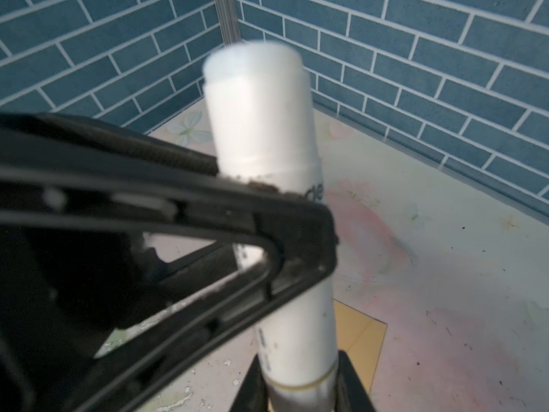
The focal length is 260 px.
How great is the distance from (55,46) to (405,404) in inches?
27.53

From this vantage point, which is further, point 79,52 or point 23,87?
point 79,52

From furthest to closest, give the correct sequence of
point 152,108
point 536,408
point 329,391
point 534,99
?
point 152,108 > point 534,99 > point 536,408 > point 329,391

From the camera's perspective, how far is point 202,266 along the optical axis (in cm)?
9.3

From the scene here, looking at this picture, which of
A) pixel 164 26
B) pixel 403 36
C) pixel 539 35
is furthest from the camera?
pixel 164 26

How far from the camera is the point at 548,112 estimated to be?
1.082 ft

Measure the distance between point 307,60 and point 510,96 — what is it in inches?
14.83

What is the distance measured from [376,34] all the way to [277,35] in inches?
9.37

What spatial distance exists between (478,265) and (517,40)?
0.937 ft

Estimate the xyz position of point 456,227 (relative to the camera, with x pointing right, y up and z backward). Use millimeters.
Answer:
(296, -33, -392)

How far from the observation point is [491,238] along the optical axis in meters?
0.376

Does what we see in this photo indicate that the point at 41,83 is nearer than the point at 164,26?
Yes

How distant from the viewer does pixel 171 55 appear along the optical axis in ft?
1.977

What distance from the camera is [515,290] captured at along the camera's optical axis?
330 millimetres

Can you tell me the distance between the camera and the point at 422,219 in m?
0.406

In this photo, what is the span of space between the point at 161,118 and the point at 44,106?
0.209m

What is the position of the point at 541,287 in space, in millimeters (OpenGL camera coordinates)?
(380, -107, -329)

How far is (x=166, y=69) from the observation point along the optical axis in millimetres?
608

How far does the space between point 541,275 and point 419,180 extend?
0.217 meters

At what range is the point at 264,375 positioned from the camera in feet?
0.247

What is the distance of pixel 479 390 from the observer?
0.275 m

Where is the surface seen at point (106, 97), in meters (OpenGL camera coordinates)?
(-0.325, 0.196, -0.545)
